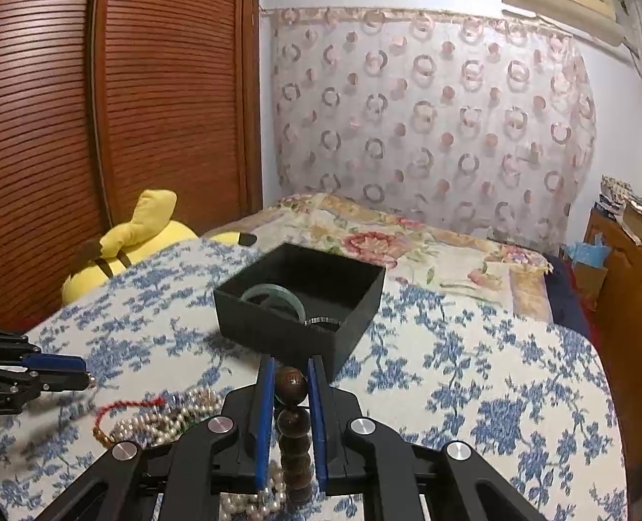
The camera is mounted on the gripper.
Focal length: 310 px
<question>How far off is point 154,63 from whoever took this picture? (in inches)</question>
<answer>31.0 in</answer>
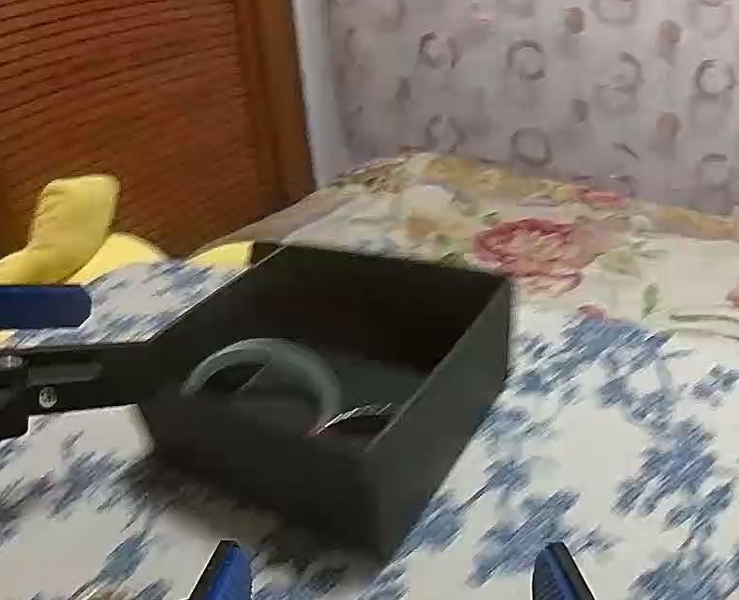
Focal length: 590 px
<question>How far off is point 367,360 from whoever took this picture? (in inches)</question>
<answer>12.3 in</answer>
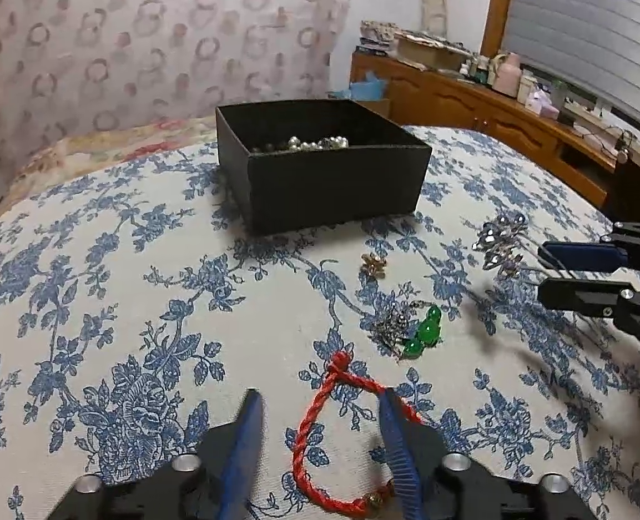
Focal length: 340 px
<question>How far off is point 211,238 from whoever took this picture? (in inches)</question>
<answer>8.4 in</answer>
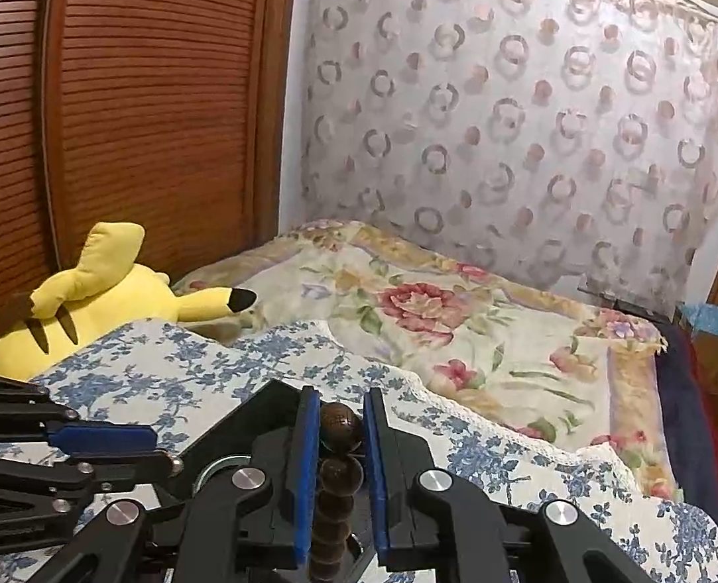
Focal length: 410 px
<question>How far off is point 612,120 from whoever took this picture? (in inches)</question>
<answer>59.4 in</answer>
